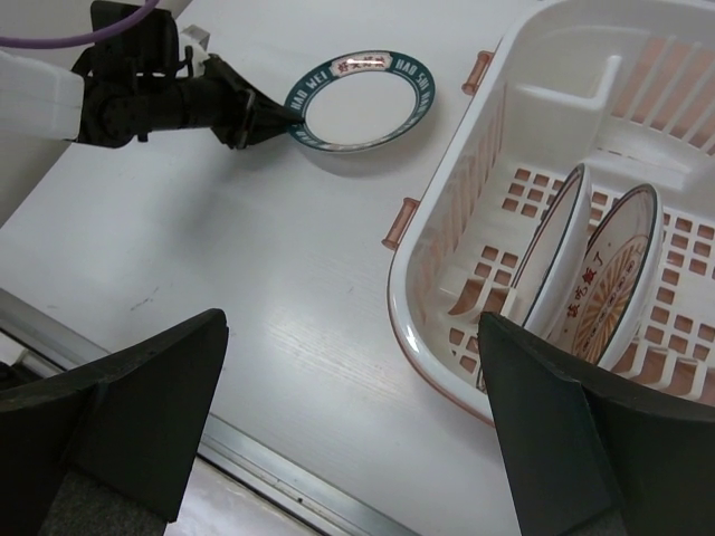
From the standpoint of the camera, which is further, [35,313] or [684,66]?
[35,313]

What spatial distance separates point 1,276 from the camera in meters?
0.567

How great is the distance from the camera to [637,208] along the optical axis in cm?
31.6

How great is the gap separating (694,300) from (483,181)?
0.785 feet

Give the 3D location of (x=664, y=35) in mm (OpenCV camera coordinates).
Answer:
(278, -216, 407)

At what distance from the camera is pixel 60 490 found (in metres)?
0.071

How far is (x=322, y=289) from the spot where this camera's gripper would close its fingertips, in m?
0.352

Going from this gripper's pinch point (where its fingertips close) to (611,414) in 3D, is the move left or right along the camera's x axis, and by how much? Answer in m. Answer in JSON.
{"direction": "right", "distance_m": 0.044}

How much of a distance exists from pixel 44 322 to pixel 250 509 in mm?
351

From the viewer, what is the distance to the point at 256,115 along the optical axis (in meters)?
0.513

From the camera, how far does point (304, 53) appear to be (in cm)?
64.8

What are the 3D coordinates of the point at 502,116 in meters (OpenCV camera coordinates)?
(0.137, -0.151, 0.444)

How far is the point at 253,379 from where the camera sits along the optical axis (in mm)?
468

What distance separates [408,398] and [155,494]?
1.181 feet

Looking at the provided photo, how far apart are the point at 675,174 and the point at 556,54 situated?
0.586 ft

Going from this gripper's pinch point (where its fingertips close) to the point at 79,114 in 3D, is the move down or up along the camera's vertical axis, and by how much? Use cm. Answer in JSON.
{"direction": "up", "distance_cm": 14.7}

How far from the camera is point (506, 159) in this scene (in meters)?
0.509

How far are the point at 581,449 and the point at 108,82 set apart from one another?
1.547 feet

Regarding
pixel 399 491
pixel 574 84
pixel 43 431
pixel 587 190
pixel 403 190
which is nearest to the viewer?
pixel 43 431

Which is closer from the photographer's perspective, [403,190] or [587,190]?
[587,190]

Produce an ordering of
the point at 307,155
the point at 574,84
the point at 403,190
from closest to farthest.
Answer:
the point at 574,84, the point at 403,190, the point at 307,155

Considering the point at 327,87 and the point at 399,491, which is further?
the point at 327,87

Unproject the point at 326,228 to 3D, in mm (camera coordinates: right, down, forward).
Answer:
(-49, -44, 528)

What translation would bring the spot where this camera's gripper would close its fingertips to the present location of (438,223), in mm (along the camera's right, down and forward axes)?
(65, -53, 214)

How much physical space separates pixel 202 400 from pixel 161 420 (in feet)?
0.082

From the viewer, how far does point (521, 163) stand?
51.2cm

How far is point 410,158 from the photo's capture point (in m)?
0.551
